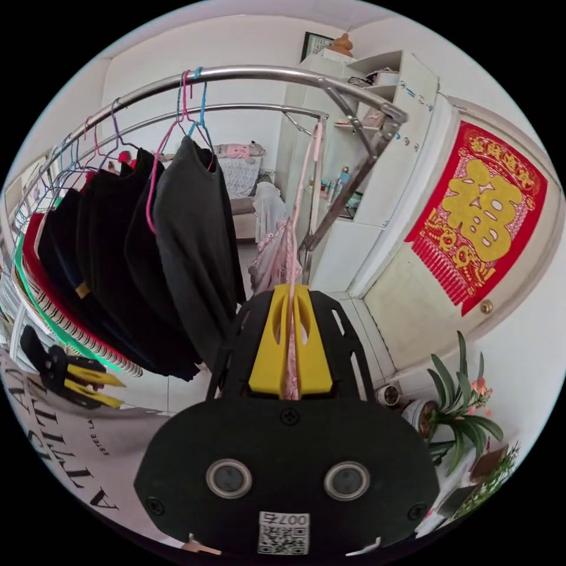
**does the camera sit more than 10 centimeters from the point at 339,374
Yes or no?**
No

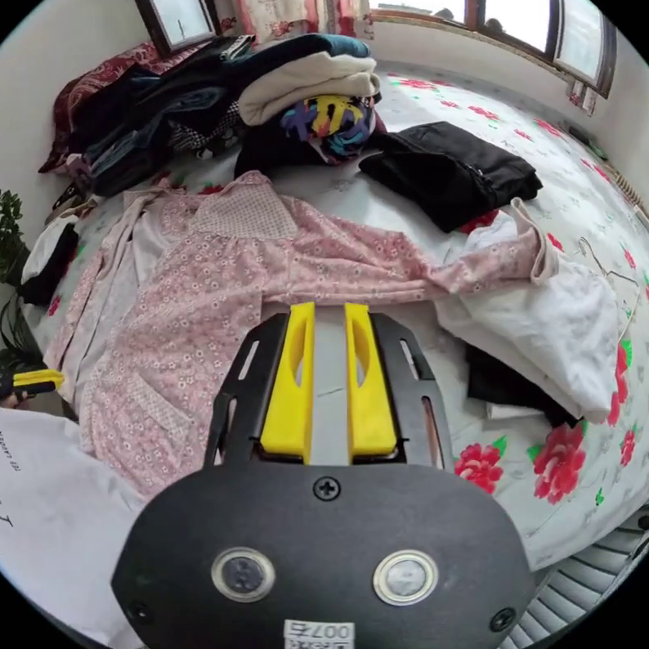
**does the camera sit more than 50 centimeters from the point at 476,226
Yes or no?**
No

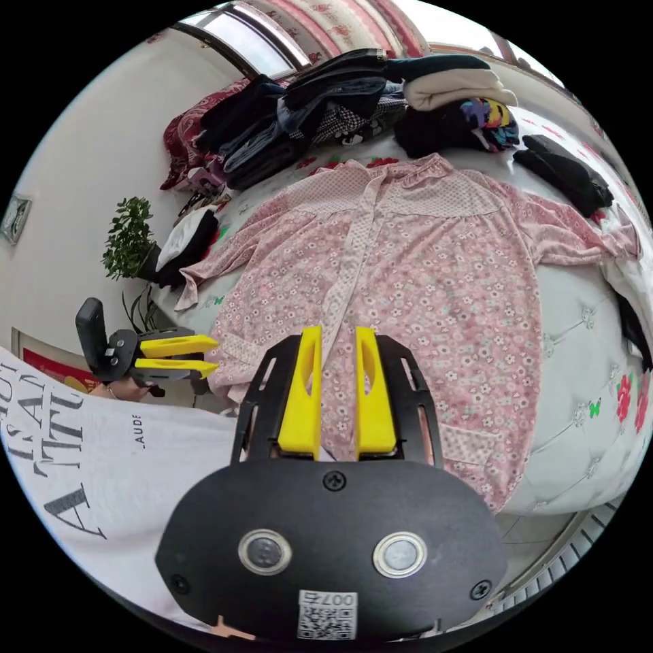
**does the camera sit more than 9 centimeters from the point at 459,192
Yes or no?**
Yes

